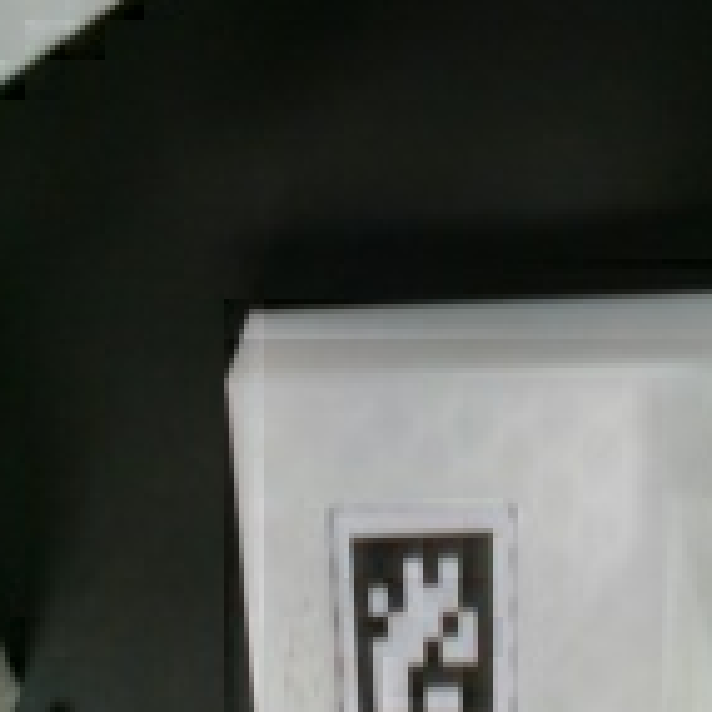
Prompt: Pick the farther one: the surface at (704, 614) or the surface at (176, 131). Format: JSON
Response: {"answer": "surface at (176, 131)"}

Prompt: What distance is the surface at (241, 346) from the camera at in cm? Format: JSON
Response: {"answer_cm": 11.0}

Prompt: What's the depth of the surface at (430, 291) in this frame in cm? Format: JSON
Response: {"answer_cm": 11.3}

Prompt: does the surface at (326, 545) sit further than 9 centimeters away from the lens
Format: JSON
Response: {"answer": true}

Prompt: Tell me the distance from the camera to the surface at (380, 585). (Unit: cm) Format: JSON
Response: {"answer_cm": 11.1}

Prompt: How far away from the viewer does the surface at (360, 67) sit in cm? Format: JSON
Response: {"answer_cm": 10.6}

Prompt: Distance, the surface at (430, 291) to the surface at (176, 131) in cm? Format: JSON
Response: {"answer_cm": 3.7}

